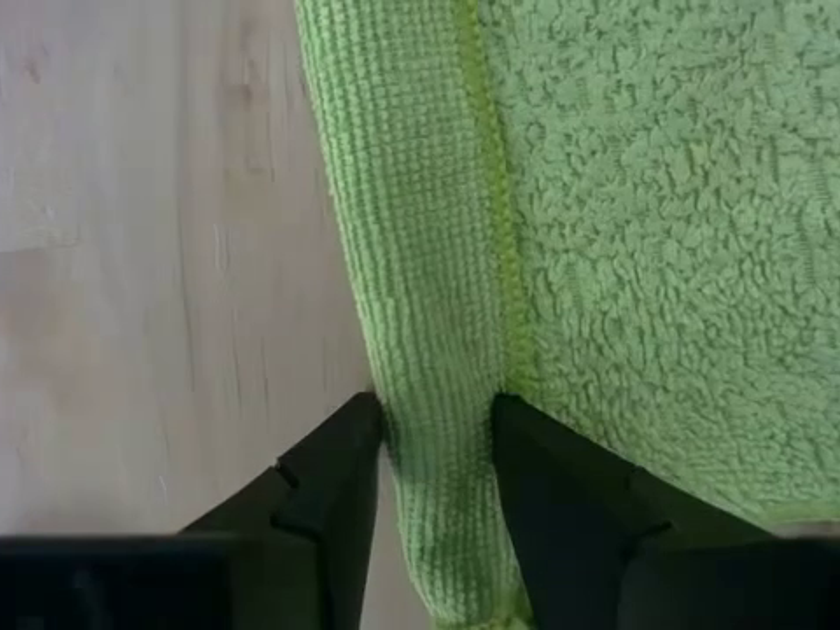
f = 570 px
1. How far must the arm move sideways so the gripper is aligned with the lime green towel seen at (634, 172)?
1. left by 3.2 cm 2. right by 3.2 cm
2
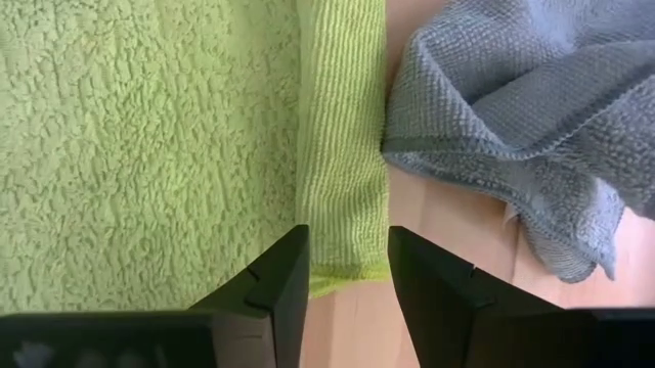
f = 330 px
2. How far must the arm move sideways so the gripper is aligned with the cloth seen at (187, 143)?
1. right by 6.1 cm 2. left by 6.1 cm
2
